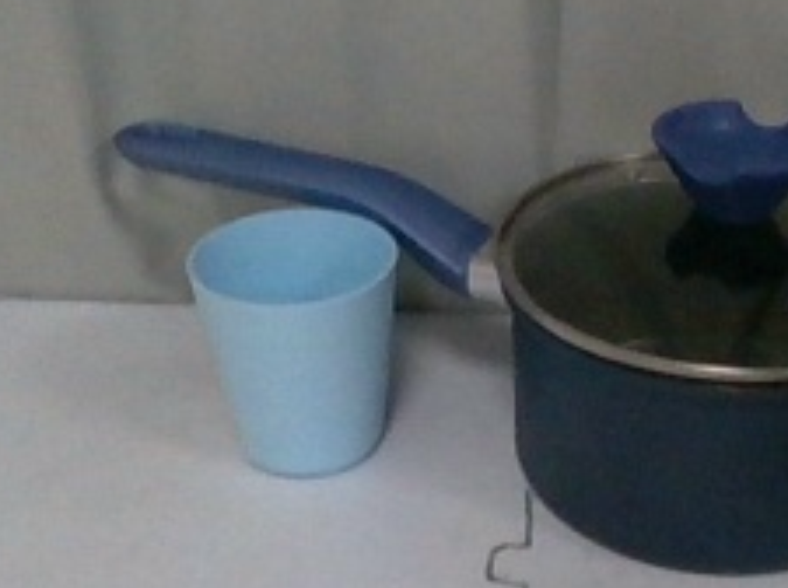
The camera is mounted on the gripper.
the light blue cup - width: 6.5 cm
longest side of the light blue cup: 10.3 cm
